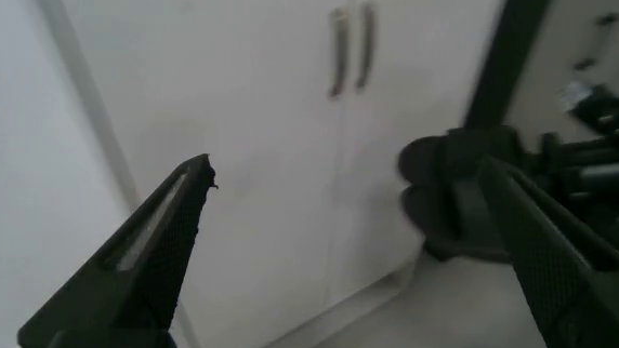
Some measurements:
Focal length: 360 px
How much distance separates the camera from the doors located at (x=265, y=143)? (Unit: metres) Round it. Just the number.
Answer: 0.28
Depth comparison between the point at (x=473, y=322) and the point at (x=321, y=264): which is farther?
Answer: point at (x=473, y=322)
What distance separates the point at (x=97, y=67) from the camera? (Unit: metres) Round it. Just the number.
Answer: 0.19
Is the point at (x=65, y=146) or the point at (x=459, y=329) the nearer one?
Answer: point at (x=65, y=146)
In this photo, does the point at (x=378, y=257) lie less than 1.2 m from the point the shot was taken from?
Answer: Yes
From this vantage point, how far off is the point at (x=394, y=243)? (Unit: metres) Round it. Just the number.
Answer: 0.51
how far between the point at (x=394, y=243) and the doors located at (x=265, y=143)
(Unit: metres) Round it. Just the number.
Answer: 0.31
